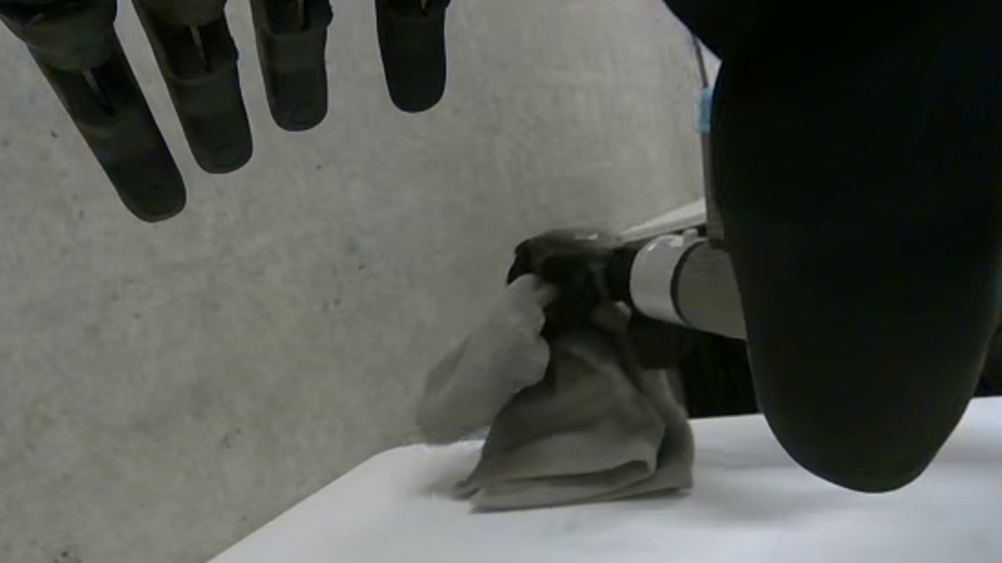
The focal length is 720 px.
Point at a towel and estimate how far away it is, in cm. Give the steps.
Location: (587, 426)
Edge pixels: (539, 280), (563, 504)
Size in the image = √((563 - 539)² + (504 - 280)²) = 225 px
Physical size ≈ 19.2 cm
Depth = focal length · physical size / size in the image = 720 · 19.2 / 225 = 61.4 cm
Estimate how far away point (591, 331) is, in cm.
59.5
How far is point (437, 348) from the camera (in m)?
1.11
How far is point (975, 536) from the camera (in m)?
0.41
